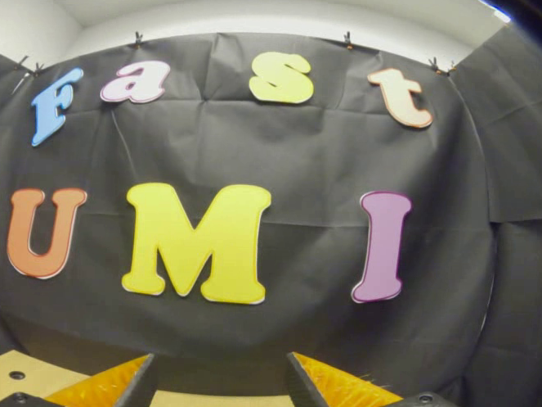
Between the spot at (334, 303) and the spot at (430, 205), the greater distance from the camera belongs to the spot at (430, 205).
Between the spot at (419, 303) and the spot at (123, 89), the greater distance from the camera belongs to the spot at (123, 89).
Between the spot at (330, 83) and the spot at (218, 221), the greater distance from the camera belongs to the spot at (330, 83).
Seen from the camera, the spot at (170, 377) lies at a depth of 0.51 meters.
